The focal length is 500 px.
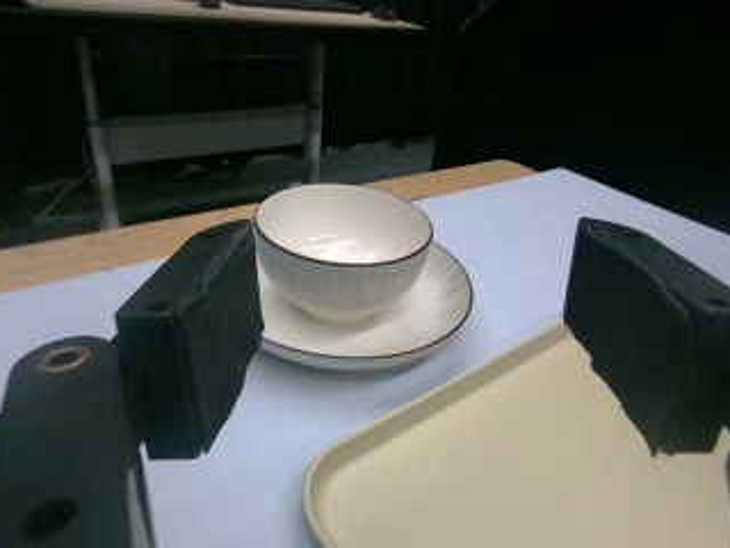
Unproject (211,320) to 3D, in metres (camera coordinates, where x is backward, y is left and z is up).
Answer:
(-0.085, 0.026, -0.008)

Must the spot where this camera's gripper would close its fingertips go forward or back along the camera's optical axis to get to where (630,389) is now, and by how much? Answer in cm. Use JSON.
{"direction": "back", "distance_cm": 2.0}

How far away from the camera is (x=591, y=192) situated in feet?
2.13

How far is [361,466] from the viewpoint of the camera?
253 millimetres

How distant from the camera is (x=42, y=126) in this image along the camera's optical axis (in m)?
1.57

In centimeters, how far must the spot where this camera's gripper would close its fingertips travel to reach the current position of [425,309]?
26.2

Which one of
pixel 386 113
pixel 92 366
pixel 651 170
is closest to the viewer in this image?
pixel 92 366

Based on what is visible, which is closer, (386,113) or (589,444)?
(589,444)

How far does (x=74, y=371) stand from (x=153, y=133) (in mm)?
1734

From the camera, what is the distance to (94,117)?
4.747ft

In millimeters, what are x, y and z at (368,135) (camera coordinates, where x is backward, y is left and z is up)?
(-2670, -21, 743)

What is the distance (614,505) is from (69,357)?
266 mm

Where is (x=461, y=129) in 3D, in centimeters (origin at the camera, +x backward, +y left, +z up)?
(-150.5, -29.8, 44.3)

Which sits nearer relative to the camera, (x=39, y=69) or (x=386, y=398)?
(x=386, y=398)

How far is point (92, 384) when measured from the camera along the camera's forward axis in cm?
6.8

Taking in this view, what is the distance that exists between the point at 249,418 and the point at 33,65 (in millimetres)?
1626

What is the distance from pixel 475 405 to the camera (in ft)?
0.97

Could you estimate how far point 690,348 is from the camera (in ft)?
0.24

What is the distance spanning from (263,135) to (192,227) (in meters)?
1.43

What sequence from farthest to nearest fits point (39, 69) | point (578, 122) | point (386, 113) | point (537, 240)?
1. point (386, 113)
2. point (39, 69)
3. point (578, 122)
4. point (537, 240)

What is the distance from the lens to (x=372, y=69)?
8.080 feet

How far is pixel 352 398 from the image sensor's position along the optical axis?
294 millimetres

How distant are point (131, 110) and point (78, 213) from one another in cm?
42.6

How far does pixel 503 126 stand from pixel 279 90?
110.9 centimetres

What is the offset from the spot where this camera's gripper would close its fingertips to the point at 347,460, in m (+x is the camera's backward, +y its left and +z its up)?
(-0.144, 0.017, -0.099)

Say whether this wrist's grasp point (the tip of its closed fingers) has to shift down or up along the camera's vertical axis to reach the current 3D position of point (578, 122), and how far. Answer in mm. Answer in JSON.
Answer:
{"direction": "up", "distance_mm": 320}

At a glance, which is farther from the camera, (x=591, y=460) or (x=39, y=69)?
(x=39, y=69)
